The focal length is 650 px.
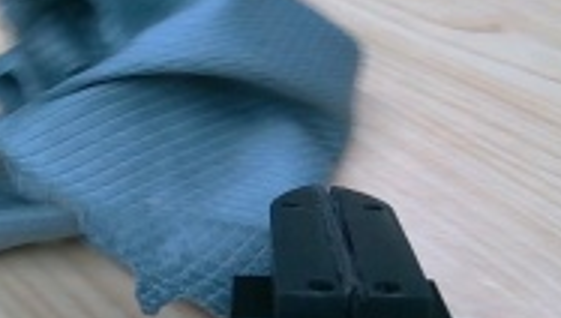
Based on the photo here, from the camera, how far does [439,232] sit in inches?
6.82

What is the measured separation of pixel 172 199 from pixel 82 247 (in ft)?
0.141

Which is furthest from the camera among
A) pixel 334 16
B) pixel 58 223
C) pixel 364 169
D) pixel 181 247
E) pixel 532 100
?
pixel 334 16

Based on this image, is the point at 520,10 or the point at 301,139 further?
the point at 520,10

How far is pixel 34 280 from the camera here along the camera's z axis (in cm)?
16.0

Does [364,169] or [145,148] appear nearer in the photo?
[145,148]

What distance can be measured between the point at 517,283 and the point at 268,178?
2.70 inches

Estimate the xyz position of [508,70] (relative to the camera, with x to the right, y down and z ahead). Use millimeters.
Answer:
(75, -29, 218)

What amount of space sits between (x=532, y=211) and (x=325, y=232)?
4.04 inches

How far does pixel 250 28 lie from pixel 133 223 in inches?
1.96

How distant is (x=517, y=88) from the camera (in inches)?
8.34

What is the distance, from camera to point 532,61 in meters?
0.221

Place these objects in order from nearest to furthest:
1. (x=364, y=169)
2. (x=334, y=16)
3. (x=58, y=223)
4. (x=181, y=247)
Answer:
(x=181, y=247), (x=58, y=223), (x=364, y=169), (x=334, y=16)

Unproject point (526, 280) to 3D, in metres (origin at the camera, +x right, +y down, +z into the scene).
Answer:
(0.063, 0.031, 0.164)

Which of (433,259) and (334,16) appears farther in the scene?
(334,16)

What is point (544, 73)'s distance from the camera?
0.711 ft

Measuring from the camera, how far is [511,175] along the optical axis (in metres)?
0.187

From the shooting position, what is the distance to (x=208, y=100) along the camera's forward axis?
0.494ft

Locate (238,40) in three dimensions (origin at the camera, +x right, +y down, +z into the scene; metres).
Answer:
(-0.009, -0.025, 0.143)

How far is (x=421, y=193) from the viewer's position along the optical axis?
0.597ft

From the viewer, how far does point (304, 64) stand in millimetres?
161

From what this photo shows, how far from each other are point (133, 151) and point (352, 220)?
0.188ft
